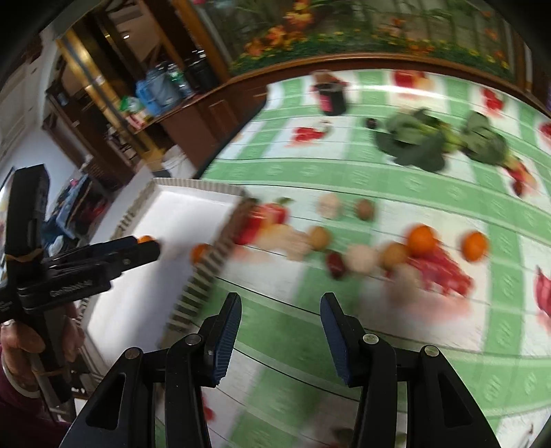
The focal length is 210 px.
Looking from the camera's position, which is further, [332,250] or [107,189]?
[107,189]

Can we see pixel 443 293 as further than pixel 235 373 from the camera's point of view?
No

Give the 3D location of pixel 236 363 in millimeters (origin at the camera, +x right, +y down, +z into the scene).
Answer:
(-39, 113, 176)

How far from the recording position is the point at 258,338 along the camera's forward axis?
0.185 meters

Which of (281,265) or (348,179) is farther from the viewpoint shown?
(348,179)

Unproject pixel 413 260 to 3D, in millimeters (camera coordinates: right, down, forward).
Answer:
(128, 14, 170)

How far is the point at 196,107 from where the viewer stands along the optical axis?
1.069m

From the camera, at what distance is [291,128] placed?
0.359m

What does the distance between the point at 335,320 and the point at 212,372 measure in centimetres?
5.7

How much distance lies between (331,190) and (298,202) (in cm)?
4.4

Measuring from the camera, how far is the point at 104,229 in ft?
7.652

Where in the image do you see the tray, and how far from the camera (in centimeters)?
(179, 214), 30.9 centimeters

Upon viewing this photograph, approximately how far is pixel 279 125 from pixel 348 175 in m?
0.222

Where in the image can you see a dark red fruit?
(336,264)

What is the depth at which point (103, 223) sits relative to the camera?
2466 millimetres

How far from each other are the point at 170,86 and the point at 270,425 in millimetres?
1680

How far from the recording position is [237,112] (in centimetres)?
120.3

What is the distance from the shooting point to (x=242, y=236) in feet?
0.840

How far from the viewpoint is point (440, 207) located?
0.183m
